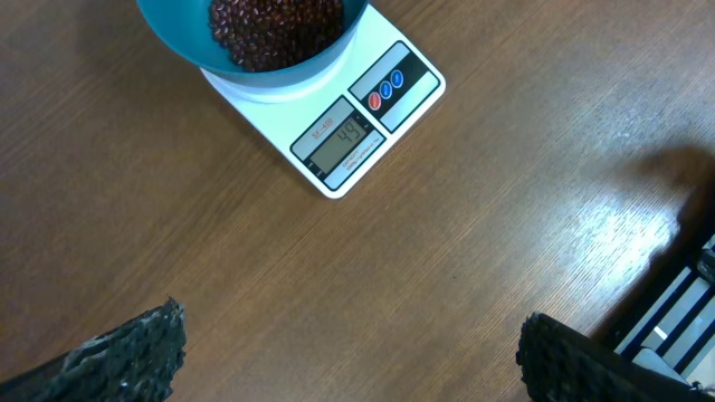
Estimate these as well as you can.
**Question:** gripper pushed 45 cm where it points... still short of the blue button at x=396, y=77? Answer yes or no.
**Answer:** No

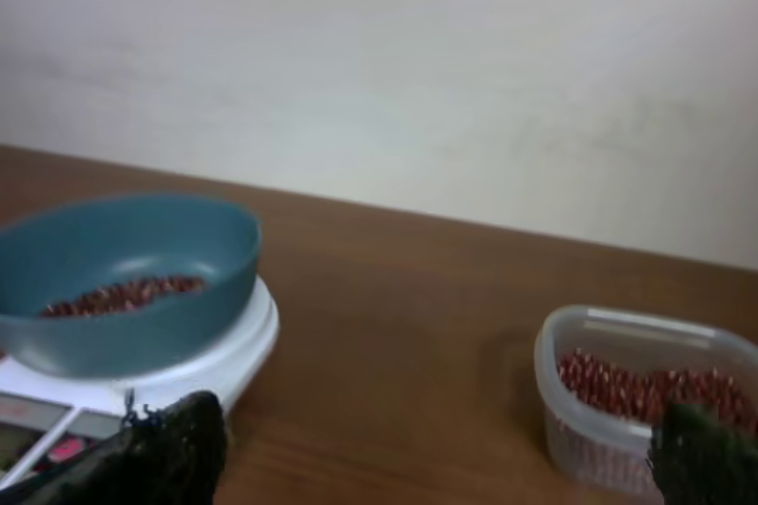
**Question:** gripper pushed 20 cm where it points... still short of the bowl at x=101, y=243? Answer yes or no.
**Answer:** Yes

